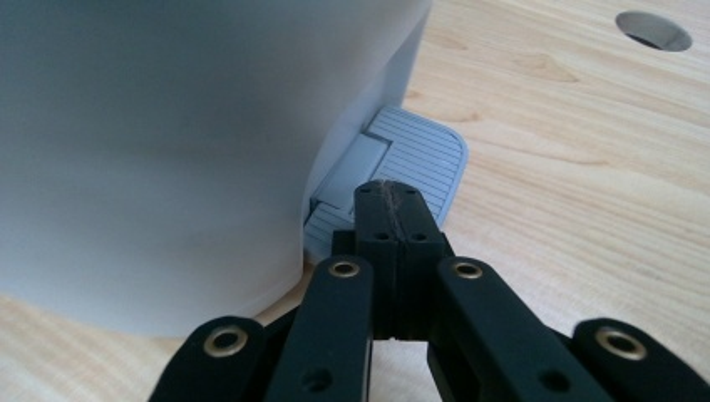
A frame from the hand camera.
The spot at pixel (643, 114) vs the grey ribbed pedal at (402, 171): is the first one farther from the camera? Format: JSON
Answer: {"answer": true}
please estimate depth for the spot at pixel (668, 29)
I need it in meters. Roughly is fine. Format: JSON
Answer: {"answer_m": 0.26}
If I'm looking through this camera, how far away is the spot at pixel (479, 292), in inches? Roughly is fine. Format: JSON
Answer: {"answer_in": 3}
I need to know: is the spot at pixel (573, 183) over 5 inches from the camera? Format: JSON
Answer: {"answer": true}
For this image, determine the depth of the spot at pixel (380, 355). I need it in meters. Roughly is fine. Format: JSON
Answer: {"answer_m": 0.12}
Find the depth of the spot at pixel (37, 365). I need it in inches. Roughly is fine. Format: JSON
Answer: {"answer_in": 4}
